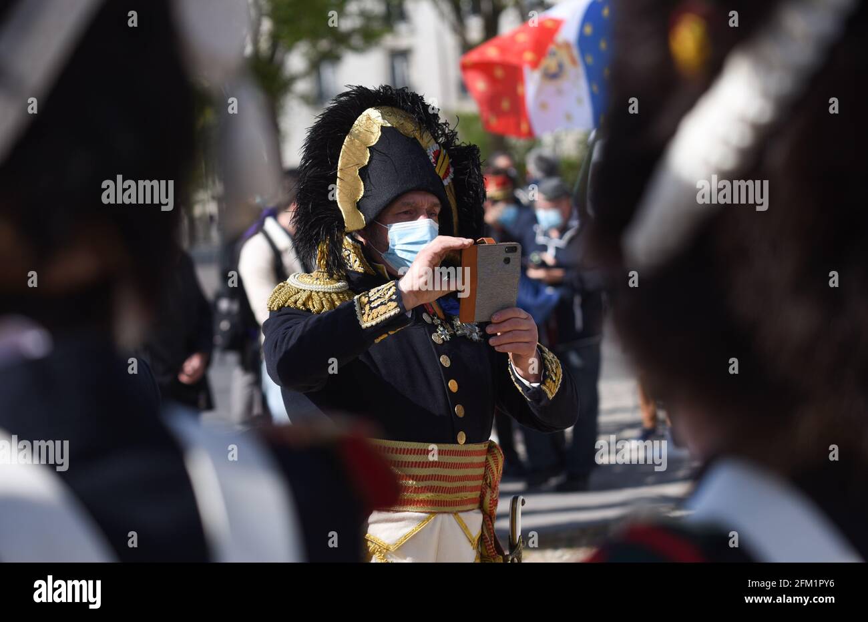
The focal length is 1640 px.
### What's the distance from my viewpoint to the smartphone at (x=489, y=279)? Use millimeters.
3113 mm

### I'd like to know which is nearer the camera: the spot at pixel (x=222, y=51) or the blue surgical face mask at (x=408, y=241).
The spot at pixel (x=222, y=51)

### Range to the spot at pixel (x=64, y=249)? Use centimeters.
197.6 cm

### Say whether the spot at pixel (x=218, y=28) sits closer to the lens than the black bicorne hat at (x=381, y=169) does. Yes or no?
Yes

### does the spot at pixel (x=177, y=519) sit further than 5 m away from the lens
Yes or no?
No

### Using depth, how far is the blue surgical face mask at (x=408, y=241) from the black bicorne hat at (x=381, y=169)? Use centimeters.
15.4 cm

